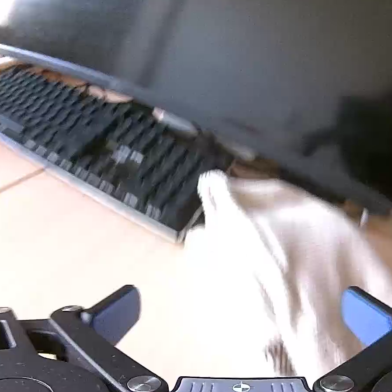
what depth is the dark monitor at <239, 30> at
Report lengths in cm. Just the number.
32
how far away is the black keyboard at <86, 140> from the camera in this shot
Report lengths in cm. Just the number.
39
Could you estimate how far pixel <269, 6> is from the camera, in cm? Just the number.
30
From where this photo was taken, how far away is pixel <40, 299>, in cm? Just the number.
24
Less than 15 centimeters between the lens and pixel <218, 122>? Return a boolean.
false
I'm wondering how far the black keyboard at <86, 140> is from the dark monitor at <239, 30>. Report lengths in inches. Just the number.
9
